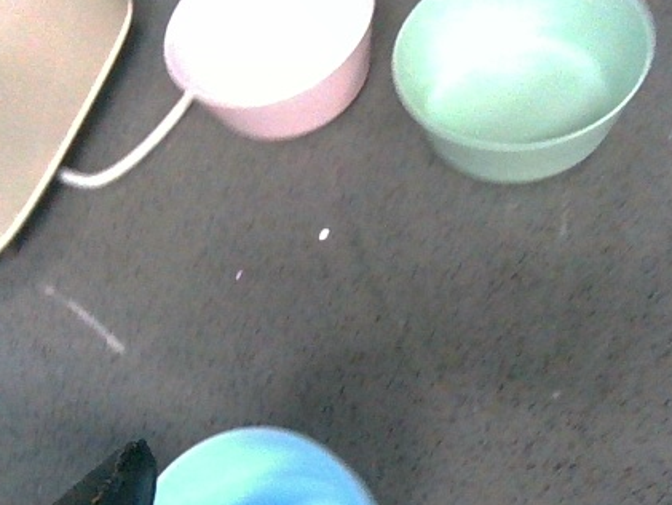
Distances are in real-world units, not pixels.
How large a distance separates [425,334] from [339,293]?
0.05m

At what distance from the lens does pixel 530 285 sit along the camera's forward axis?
0.30 m

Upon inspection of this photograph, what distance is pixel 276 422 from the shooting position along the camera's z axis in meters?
0.30

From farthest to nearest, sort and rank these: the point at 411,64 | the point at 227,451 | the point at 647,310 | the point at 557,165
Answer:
1. the point at 411,64
2. the point at 557,165
3. the point at 647,310
4. the point at 227,451

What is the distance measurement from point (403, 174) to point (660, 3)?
0.572ft

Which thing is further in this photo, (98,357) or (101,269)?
(101,269)

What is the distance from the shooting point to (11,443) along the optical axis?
1.066ft

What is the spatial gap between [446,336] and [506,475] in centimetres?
6.9

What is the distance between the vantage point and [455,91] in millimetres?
356

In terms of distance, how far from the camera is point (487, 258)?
31.0 cm

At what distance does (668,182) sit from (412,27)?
0.487 ft

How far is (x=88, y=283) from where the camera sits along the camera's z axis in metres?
0.36

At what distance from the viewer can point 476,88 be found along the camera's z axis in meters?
0.35

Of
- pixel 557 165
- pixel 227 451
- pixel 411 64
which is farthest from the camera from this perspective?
pixel 411 64

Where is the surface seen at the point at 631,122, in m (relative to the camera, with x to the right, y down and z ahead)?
(0.151, -0.066, 0.329)

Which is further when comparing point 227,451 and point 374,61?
point 374,61

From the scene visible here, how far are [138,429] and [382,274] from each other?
14.4cm

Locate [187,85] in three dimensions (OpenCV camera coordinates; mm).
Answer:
(-80, -89, 352)

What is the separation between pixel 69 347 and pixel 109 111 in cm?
16.1

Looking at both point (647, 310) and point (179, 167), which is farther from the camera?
point (179, 167)

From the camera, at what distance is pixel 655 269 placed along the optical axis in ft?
0.95

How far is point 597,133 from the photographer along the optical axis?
292 millimetres

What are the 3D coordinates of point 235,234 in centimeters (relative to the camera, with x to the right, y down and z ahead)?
(-5.5, -0.9, 35.2)
